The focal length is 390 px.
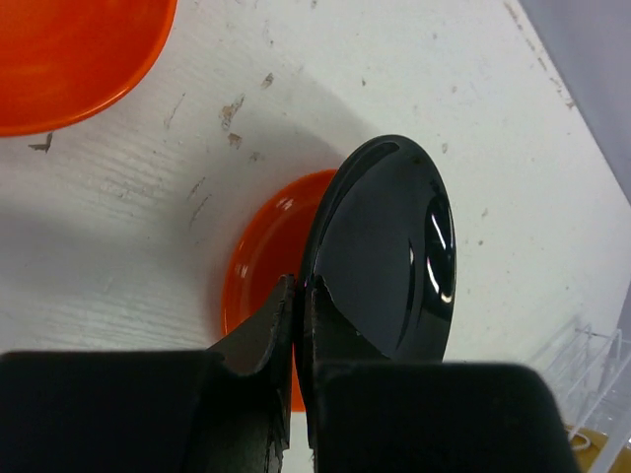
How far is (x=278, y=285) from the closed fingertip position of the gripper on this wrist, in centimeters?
1.9

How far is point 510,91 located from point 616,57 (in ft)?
0.475

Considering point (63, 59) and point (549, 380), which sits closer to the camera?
point (63, 59)

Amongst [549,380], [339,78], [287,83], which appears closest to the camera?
[287,83]

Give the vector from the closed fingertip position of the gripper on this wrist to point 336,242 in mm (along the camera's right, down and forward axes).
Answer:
(15, -23, 16)

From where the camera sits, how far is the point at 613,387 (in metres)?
0.515

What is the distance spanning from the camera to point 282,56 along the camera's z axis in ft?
0.690

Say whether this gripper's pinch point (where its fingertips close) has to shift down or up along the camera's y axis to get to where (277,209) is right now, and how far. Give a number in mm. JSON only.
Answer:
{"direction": "up", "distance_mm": 41}

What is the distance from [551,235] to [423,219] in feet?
1.061

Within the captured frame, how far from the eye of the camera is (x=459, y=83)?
0.307 meters

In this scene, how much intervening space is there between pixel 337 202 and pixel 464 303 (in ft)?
0.841

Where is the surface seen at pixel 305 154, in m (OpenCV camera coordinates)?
(-0.010, -0.051, 0.229)

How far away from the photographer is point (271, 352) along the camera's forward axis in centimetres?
7.8

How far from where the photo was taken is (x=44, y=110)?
112 mm

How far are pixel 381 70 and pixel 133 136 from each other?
0.164 metres

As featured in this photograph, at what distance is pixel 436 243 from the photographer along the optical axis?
0.232 meters

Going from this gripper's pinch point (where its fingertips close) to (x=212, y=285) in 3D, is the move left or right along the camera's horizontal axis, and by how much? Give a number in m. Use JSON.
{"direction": "left", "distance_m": 0.050}

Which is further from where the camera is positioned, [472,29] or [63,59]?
[472,29]

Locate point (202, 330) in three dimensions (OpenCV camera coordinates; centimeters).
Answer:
(-6.4, 4.9, 20.6)

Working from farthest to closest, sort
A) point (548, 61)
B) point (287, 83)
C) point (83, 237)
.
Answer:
point (548, 61) > point (287, 83) > point (83, 237)

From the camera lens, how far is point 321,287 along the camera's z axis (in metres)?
0.130

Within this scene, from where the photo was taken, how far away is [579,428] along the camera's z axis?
0.400 metres

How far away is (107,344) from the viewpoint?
0.586ft

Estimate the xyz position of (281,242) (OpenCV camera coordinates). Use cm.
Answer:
(-2.2, 0.2, 20.8)

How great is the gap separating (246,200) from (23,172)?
0.098 metres

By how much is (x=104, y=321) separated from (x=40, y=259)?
38 mm

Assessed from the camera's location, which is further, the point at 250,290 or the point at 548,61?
the point at 548,61
